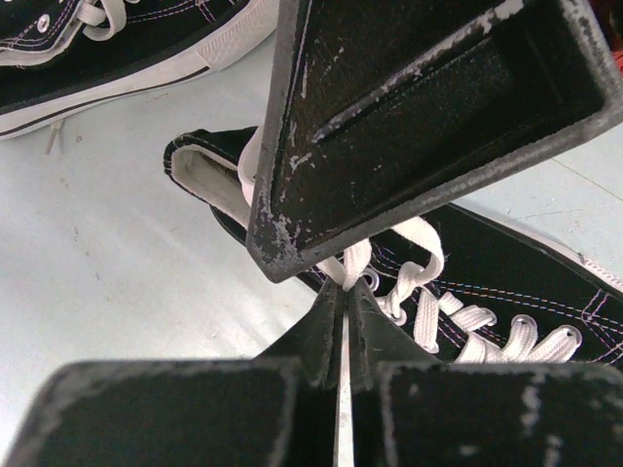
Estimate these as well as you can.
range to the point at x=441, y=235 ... 17.7 centimetres
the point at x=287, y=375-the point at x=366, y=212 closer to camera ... the point at x=287, y=375
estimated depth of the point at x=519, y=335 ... 15.3 centimetres
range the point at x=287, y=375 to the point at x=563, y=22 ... 6.2 centimetres
